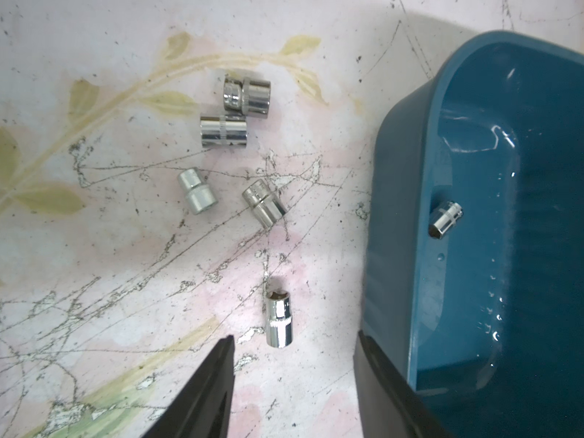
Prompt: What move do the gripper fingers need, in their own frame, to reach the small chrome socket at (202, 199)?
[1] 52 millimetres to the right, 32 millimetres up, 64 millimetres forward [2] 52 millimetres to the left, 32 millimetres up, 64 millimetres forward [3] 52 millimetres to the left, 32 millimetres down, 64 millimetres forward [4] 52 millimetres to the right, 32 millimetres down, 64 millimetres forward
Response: [2]

